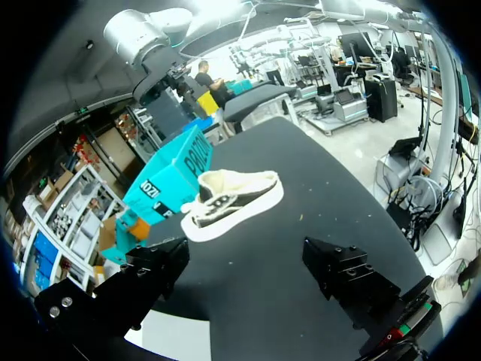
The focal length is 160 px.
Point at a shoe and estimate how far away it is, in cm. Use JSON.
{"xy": [231, 197], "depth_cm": 30.7}
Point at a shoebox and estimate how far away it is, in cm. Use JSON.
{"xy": [166, 184], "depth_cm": 44.0}
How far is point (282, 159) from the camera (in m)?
0.46
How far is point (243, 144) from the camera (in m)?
0.66
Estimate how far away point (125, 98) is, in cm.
299.1
